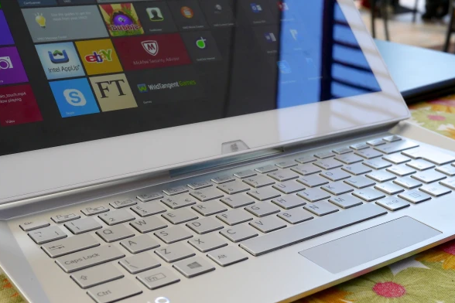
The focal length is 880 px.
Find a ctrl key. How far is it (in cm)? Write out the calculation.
Location: (114, 291)
Edge pixels: (89, 295), (140, 286)
Size in pixels = √((140 - 89)² + (295 - 286)²) = 52 px
Actual size ≈ 2.3 cm
Distance from the camera = focal length × actual size / size in pixels = 880 × 2.3 / 52 = 38.9 cm
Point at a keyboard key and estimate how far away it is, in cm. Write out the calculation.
Location: (310, 229)
Edge pixels: (214, 252), (386, 210)
Size in pixels = √((386 - 214)² + (252 - 210)²) = 177 px
Actual size ≈ 9.1 cm
Distance from the camera = focal length × actual size / size in pixels = 880 × 9.1 / 177 = 45.2 cm
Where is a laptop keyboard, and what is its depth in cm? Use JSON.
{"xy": [244, 212], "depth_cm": 46.3}
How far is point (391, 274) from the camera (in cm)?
44.1
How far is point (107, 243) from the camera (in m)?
0.432
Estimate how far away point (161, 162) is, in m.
0.502
